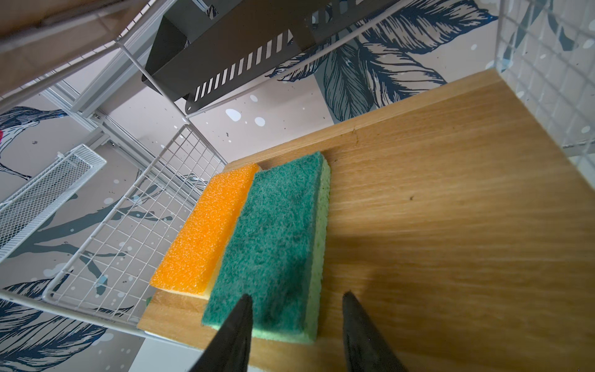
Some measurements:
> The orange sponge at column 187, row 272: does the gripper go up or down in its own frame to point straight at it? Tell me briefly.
Go down.
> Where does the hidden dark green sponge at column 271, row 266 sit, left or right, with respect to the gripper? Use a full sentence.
To line up with the hidden dark green sponge at column 271, row 266, the gripper must shift left.
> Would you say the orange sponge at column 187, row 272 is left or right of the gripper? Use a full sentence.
Relative to my fingers, the orange sponge at column 187, row 272 is on my left.
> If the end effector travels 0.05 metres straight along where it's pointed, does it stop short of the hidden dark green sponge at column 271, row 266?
no
